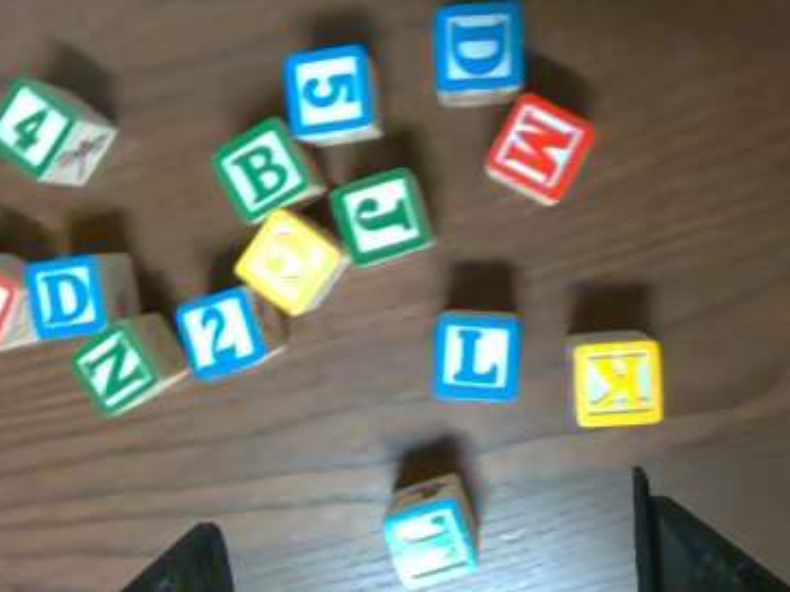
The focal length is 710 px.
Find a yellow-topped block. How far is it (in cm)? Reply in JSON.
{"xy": [292, 262], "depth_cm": 26.5}
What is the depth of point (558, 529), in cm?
29.4
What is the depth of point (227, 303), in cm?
26.9
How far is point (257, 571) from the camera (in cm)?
31.0
